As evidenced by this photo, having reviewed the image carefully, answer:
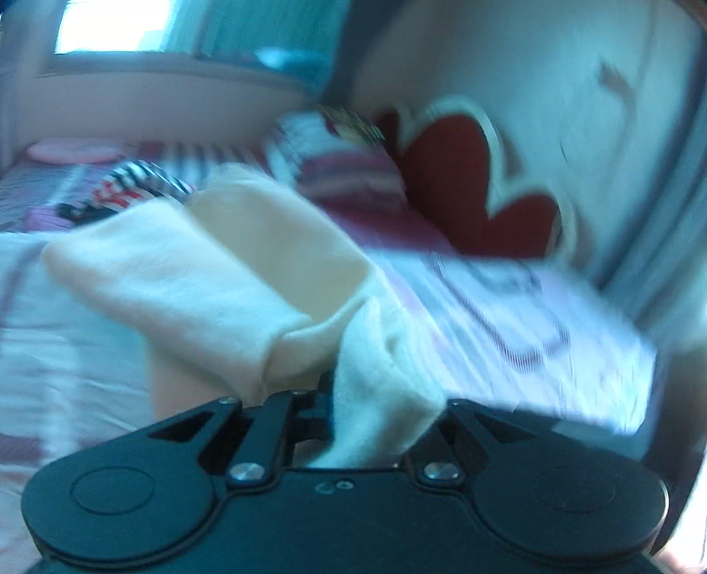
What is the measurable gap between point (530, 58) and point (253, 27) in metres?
1.405

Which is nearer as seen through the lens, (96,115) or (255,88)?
(96,115)

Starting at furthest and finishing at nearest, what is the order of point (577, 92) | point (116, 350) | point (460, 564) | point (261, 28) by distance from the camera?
point (261, 28), point (577, 92), point (116, 350), point (460, 564)

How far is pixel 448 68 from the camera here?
4.412 feet

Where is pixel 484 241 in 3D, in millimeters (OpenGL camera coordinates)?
(553, 230, -1229)

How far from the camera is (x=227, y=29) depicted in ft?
3.983

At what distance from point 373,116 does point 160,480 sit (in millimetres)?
2044

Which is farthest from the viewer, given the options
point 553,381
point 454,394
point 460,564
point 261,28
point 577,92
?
point 261,28

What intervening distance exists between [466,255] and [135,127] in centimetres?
168.7

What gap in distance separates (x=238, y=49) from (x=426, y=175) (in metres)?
1.234

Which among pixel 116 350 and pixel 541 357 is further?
pixel 541 357

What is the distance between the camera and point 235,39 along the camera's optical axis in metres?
1.278

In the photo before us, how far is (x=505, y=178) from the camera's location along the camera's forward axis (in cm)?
112.7

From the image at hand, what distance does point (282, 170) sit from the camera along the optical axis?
1325mm

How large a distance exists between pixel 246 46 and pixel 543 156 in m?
1.565

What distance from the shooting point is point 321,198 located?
1.257m

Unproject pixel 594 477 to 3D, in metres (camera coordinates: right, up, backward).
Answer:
(0.053, -0.038, -0.047)

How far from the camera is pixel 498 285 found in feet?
1.780

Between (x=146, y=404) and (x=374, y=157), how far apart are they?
50.80 inches

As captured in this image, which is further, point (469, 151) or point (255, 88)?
point (255, 88)

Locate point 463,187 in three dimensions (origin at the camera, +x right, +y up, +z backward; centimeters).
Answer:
(49.9, 47.7, -129.3)

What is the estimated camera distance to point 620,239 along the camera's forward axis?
74.5 cm

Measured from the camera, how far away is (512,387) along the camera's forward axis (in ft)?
1.110
